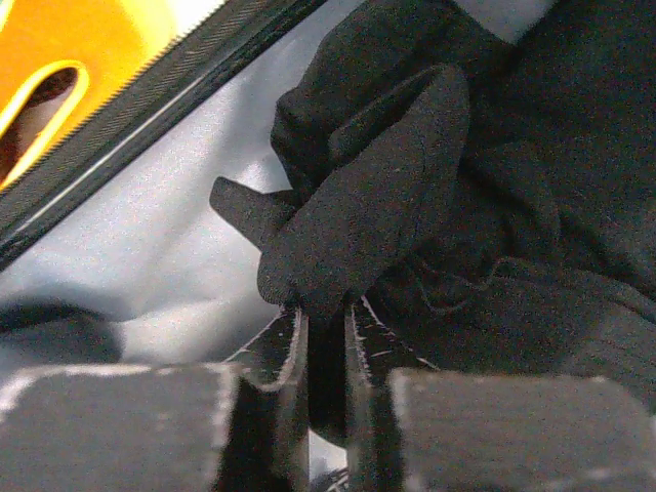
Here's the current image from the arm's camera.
Input: The surface at (302, 314) or the surface at (607, 328): which one is farther away from the camera? Reply in plain English.
Output: That would be the surface at (607, 328).
Input: Can you estimate how far the surface at (290, 32) is from the surface at (302, 314)? Reply in plain English.
Output: ~99 millimetres
Input: From where this photo was taken, how far away is the surface at (435, 133)? Reply in plain English.
Output: Around 150 millimetres.
Input: In this image, is the surface at (347, 290) over 300 millimetres away from the camera?
Output: No
